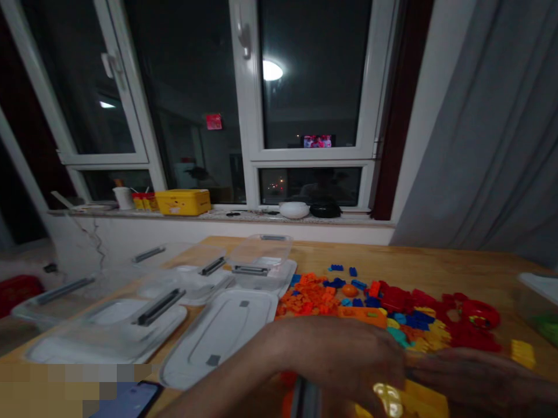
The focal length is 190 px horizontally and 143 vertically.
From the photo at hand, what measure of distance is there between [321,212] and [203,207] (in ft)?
1.978

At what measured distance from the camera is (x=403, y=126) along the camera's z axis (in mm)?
663

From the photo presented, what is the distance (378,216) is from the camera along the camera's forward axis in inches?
31.01

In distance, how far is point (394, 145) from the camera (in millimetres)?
690

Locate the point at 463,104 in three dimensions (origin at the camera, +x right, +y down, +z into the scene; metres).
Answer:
(0.569, -0.430, 0.556)

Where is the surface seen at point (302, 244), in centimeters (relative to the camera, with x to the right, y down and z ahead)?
(11.1, 21.9, 85.6)

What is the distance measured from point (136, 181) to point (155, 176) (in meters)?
0.129

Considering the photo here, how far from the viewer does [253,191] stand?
0.998 metres

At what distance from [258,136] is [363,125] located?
470 millimetres

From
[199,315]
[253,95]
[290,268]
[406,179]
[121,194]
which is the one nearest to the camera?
[199,315]

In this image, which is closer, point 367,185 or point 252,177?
point 367,185

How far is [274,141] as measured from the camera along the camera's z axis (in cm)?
91.1

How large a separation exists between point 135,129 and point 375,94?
3.804 ft

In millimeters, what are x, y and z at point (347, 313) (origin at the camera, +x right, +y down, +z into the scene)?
(151, 305, 401)

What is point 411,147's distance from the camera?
0.665 meters

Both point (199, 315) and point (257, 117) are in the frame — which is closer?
point (199, 315)

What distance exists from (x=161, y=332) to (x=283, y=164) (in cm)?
87.3

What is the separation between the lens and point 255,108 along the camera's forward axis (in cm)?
84.7

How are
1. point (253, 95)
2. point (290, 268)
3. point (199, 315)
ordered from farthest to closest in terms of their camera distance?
point (253, 95) > point (290, 268) > point (199, 315)

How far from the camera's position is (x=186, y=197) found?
923 mm

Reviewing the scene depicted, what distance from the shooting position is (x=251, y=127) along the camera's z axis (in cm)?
87.6

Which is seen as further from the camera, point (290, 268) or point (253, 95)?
point (253, 95)

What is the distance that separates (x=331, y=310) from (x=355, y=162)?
0.773 meters
